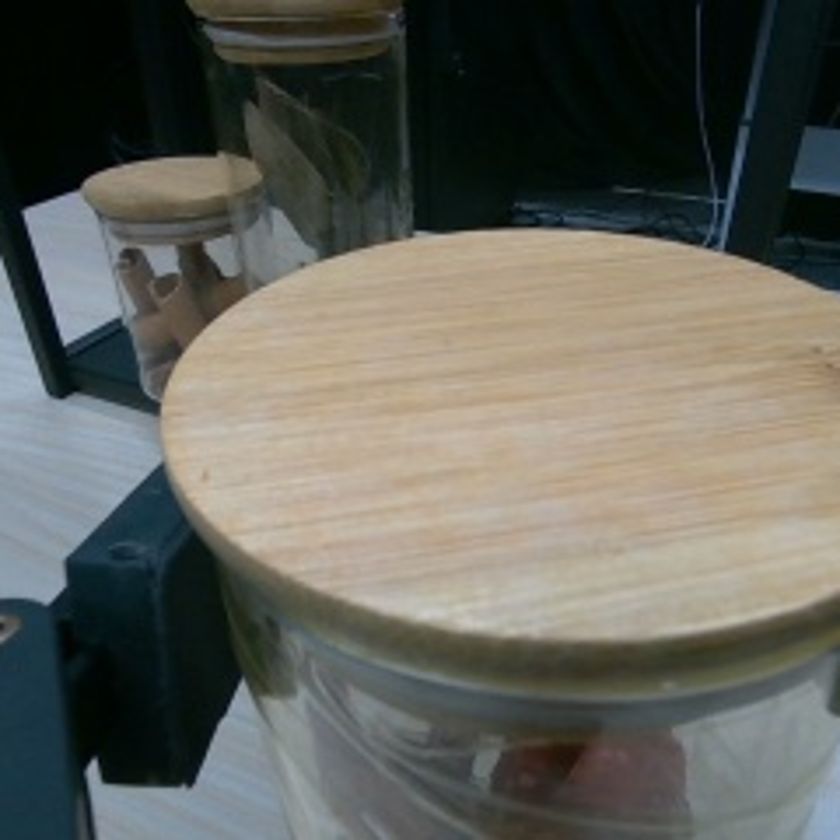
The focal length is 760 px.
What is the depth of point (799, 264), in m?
2.04
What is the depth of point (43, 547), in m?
0.28
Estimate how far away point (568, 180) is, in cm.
225.8
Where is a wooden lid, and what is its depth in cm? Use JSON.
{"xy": [565, 456], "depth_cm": 6.5}
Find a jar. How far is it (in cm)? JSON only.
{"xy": [306, 57], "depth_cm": 22.2}
